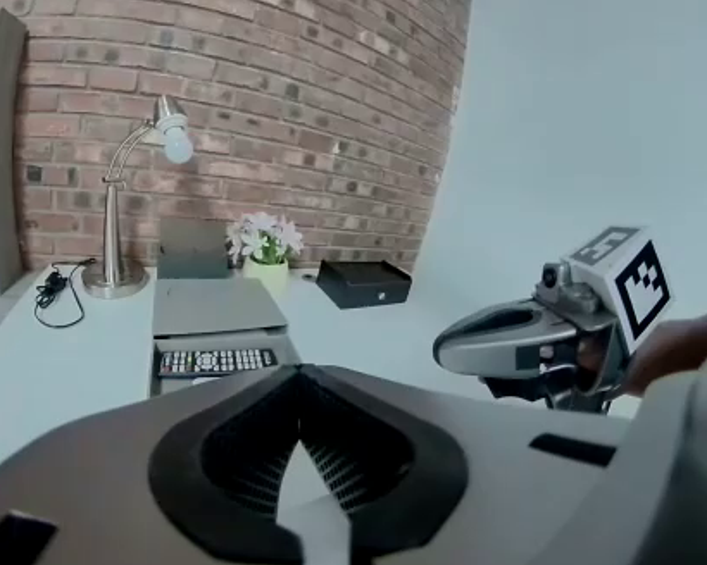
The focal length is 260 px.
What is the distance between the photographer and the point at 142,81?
0.344 meters

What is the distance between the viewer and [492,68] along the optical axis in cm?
78.7

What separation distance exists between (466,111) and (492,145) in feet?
0.629

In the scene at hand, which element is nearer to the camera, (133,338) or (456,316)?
(133,338)

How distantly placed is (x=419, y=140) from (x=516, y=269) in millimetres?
574

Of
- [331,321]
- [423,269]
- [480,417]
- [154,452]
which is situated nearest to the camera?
[154,452]

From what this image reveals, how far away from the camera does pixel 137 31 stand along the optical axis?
10.89 inches

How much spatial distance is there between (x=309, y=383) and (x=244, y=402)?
0.097 ft

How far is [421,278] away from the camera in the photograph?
1.181 metres

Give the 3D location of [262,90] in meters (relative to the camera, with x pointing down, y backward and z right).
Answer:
(-0.484, -0.517, -0.210)

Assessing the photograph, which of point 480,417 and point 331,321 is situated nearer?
point 480,417

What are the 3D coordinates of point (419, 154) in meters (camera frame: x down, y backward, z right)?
(-0.476, -0.924, 0.268)

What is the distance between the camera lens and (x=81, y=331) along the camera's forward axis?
0.991ft

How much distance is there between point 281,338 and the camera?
1.508 feet

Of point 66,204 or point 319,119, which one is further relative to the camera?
point 319,119

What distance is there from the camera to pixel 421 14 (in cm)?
64.9

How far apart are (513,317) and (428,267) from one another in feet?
3.077

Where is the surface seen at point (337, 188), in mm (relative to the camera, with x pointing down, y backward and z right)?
(-295, -784, -45)

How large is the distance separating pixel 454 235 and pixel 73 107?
1.278 metres

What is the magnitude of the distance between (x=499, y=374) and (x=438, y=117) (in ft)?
3.364

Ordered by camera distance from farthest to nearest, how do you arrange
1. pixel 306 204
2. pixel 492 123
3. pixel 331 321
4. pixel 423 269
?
pixel 423 269, pixel 492 123, pixel 306 204, pixel 331 321

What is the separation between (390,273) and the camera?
0.821 m

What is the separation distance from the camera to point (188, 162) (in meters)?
0.500
